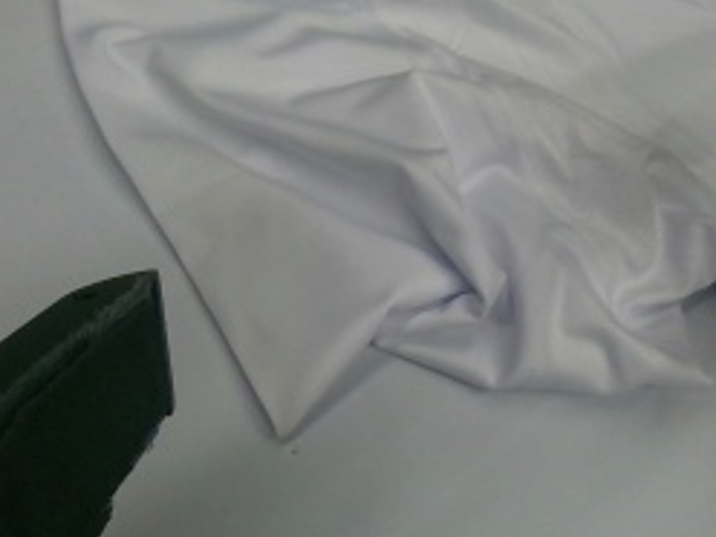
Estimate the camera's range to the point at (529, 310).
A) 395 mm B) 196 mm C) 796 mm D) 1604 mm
B

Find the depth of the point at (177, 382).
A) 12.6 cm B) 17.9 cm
B

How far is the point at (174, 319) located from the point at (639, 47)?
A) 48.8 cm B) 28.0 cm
B

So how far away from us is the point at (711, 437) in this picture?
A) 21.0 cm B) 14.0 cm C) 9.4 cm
A

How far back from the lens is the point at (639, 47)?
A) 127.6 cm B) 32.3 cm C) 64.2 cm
B

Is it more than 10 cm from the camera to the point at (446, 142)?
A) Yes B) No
A

